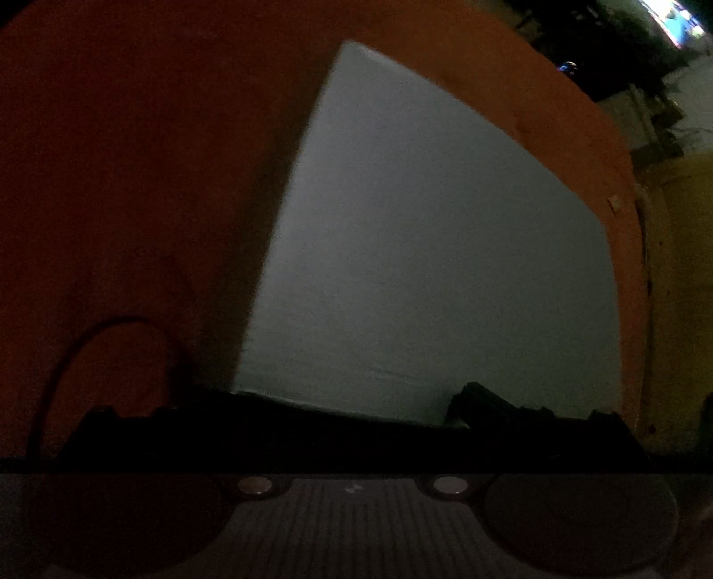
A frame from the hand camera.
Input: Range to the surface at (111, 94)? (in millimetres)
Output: roughly 190 millimetres
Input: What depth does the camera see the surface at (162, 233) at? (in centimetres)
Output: roughly 20.6 centimetres
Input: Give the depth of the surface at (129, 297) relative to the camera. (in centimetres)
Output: roughly 18.9 centimetres
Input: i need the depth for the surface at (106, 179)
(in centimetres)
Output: roughly 18.8 centimetres
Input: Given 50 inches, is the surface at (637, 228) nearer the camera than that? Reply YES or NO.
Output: YES
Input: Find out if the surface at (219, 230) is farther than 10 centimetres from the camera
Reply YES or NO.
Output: YES
